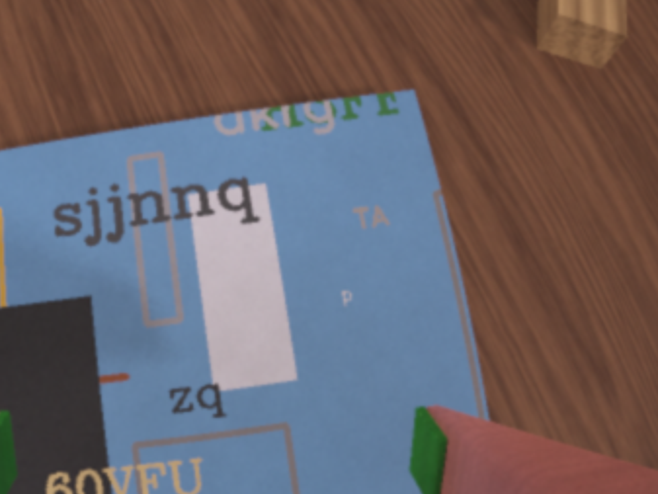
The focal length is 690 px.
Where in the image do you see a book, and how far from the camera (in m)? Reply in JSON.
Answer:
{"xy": [205, 338], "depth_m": 0.187}

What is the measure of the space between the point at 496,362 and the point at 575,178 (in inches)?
2.71

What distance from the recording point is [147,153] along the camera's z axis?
20.1 cm

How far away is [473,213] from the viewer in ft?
0.71

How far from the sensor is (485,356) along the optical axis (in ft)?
0.67

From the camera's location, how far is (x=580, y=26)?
0.22m

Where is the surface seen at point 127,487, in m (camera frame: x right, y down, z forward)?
(-0.053, 0.066, 0.174)

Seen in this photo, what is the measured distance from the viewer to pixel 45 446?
0.570ft

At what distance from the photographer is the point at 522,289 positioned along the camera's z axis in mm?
212

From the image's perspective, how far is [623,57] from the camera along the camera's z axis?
0.792 ft

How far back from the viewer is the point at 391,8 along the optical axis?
0.774 feet

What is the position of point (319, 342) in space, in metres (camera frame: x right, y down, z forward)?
(-0.002, 0.027, 0.190)
